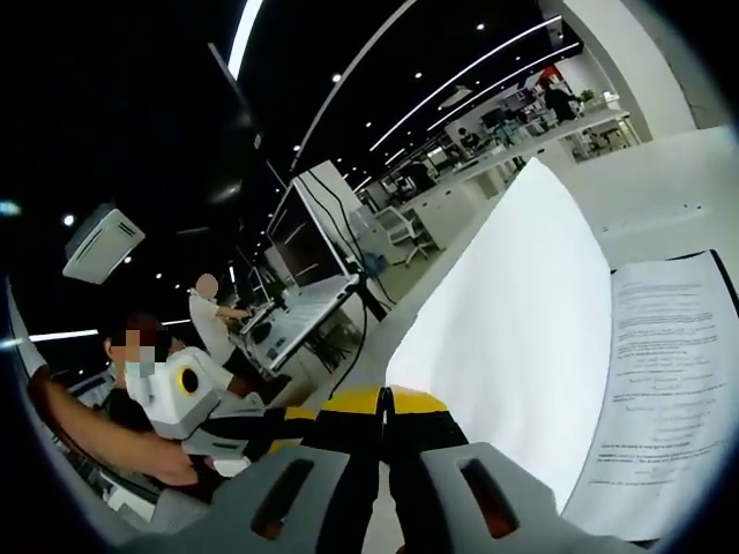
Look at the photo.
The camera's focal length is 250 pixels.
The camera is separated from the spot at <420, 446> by 6.2 cm.
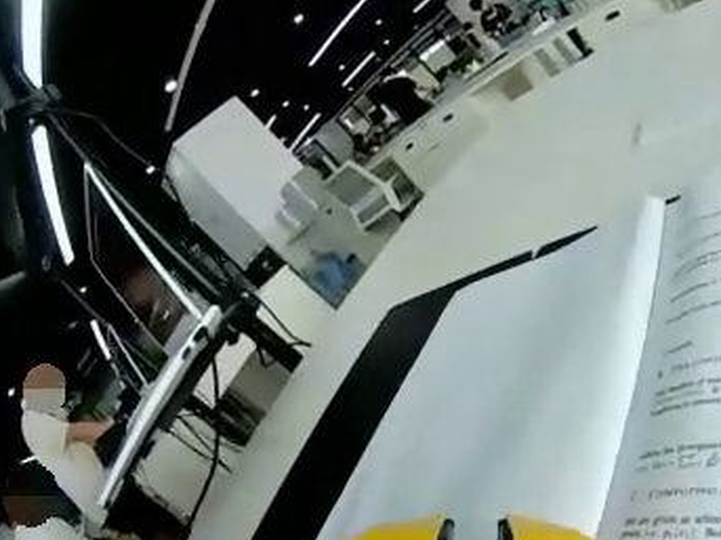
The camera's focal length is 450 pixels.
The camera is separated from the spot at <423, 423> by 23.9 cm.
